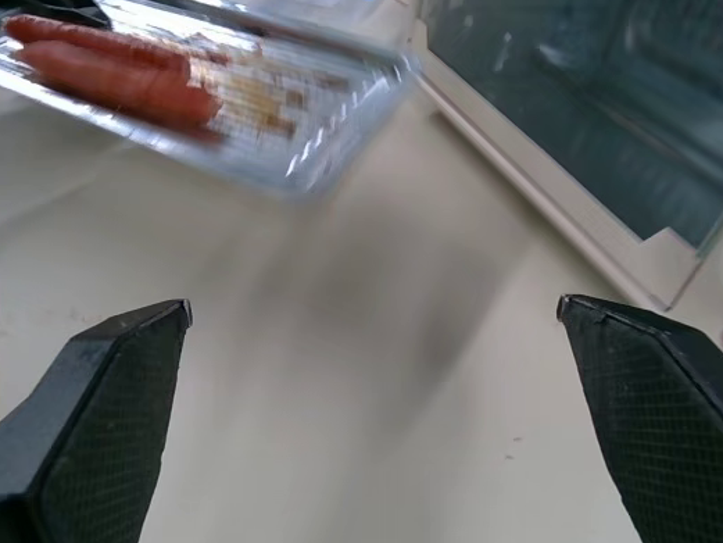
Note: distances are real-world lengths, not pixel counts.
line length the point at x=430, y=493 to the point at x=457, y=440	0.024 m
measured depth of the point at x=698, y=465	0.065 m
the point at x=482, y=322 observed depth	0.253 m
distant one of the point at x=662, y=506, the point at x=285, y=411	the point at x=285, y=411
